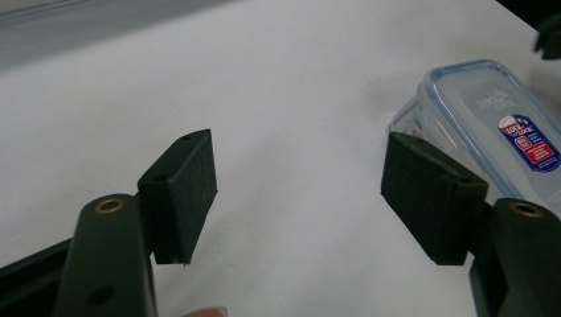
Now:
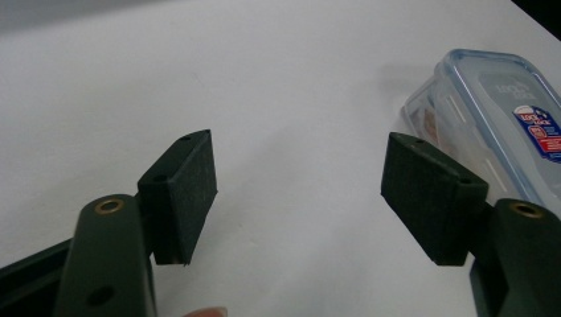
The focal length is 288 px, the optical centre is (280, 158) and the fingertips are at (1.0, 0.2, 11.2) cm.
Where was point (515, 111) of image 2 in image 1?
[500, 126]
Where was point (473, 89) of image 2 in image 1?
[457, 111]
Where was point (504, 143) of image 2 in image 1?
[494, 161]
